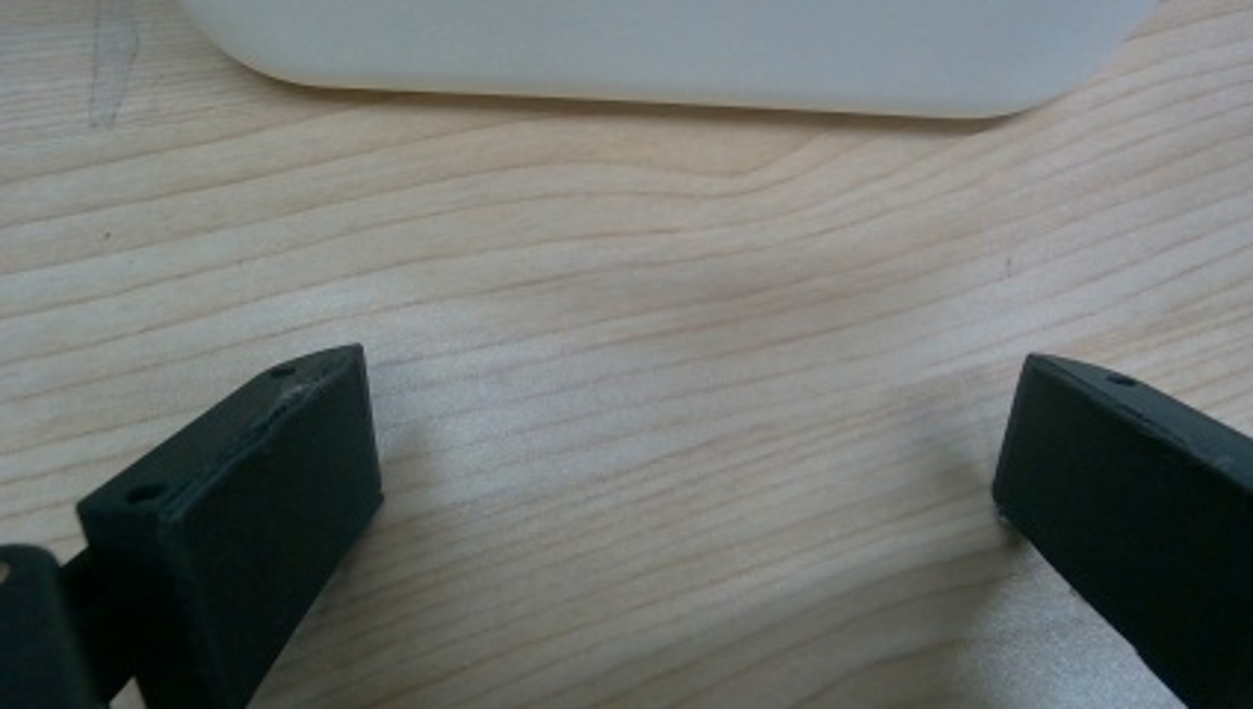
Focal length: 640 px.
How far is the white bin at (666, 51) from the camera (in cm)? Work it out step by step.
Actual size: about 15.5 cm
Edges: (237, 59), (1103, 59)
Size in the image = 1103 - 237 = 866 px
Distance from the camera = focal length * actual size / size in the image = 640 * 15.5 / 866 = 11.5 cm
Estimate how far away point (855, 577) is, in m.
0.092
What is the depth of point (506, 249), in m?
0.114
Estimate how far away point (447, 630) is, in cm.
8.8
